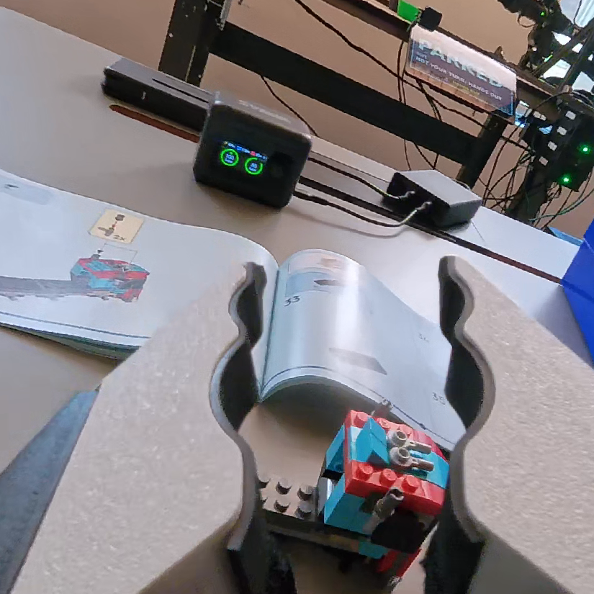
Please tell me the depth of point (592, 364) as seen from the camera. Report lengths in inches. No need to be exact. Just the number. 17
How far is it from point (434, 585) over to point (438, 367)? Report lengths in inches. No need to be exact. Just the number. 6
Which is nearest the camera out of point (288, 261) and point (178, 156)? point (288, 261)
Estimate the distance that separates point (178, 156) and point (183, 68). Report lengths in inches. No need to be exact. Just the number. 52
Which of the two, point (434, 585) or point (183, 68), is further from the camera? point (183, 68)
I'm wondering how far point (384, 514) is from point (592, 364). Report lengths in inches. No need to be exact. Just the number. 13
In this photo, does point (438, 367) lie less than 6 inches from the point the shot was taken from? no
